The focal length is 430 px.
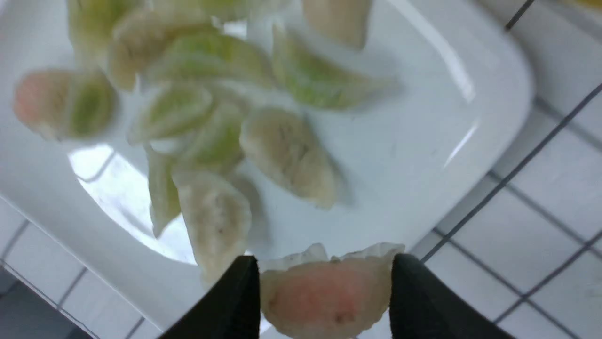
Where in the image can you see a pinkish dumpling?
(325, 297)

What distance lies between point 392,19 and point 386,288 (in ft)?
0.441

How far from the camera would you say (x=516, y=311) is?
9.17 inches

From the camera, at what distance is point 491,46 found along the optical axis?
191 mm

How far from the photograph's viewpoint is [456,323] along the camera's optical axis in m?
0.080

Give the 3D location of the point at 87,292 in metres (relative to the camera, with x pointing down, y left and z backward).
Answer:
(0.074, 0.144, -0.278)

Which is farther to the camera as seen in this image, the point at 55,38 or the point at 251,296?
the point at 55,38

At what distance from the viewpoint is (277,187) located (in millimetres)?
229

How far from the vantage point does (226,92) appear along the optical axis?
8.46 inches

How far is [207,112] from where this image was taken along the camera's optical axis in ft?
0.713

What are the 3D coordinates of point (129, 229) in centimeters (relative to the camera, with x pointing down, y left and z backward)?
(3.1, 10.8, -25.8)

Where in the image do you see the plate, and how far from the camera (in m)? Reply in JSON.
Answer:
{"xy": [423, 141], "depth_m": 0.206}

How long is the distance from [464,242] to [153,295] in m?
0.190

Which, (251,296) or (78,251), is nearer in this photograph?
(251,296)

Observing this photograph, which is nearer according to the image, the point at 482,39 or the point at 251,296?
the point at 251,296

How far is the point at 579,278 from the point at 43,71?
310 mm

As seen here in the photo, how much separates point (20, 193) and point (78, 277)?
0.062 metres

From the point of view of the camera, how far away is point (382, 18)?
0.200m

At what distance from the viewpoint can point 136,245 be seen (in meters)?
0.260
